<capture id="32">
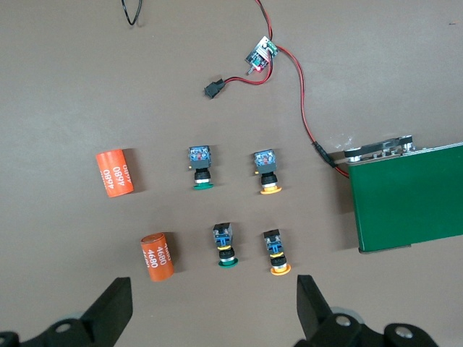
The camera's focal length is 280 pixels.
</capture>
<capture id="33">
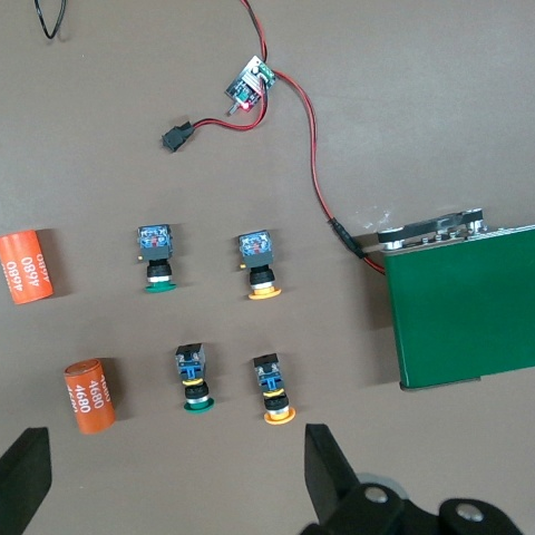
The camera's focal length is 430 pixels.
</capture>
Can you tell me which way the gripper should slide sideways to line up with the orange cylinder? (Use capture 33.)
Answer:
left
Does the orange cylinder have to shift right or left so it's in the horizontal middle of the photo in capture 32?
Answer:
right
